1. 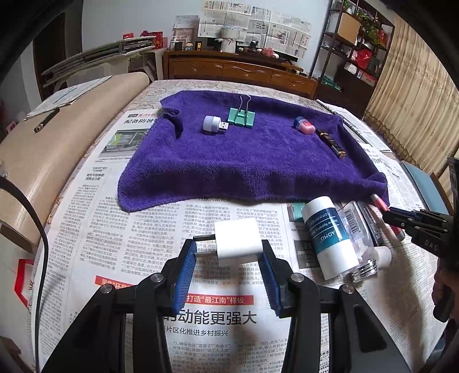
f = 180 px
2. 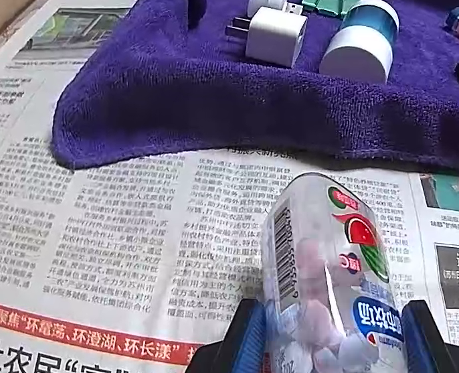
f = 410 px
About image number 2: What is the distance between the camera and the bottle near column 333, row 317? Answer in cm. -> ~9.8 cm
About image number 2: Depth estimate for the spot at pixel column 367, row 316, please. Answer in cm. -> ~9.6 cm
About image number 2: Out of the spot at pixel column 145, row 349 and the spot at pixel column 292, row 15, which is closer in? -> The spot at pixel column 145, row 349
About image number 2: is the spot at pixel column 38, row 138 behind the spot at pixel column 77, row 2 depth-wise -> No
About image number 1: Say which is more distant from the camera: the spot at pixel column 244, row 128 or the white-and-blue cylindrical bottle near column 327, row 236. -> The spot at pixel column 244, row 128
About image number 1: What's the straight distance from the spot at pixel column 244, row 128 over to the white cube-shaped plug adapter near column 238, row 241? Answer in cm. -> ~20.9 cm
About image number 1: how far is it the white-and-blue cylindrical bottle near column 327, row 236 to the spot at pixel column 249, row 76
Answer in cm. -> ~208.6 cm
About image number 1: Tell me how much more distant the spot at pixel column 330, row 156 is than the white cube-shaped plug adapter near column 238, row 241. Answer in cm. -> ~14.8 cm
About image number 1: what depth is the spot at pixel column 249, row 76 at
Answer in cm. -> ~164.2 cm
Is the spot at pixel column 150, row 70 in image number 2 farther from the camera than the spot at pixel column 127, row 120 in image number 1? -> No
